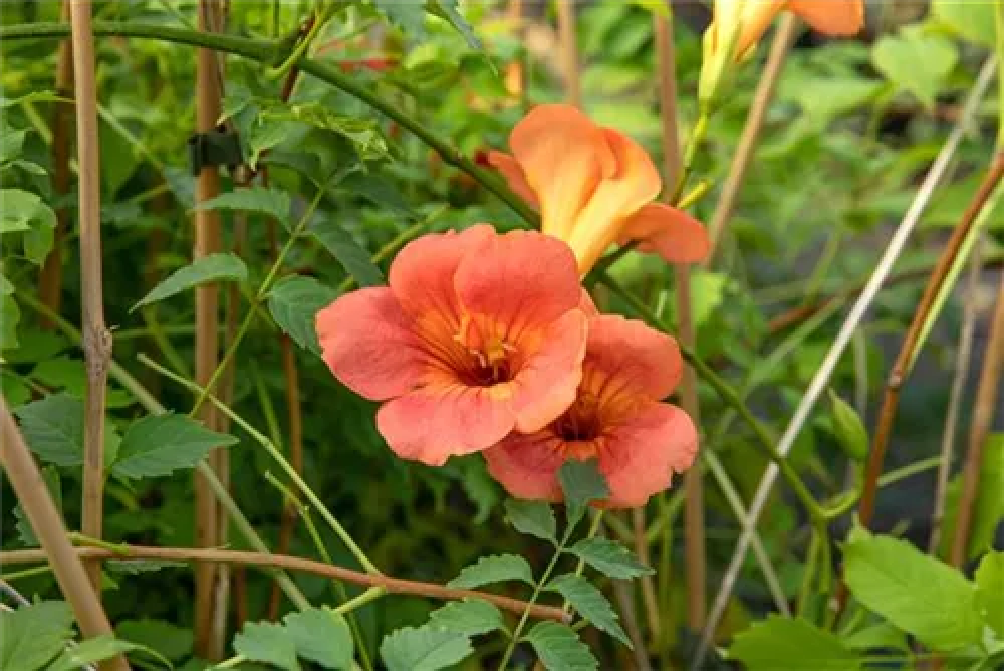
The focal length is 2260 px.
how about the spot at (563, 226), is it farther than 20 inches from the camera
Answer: yes
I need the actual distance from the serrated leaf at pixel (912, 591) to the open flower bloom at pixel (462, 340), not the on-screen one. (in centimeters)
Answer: 16.1
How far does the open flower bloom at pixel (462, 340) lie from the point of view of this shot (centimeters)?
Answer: 64.4
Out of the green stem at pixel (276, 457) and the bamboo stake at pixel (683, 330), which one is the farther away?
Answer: bamboo stake
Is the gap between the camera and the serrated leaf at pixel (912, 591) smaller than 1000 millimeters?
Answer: yes
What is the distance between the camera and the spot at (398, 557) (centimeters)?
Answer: 91.0
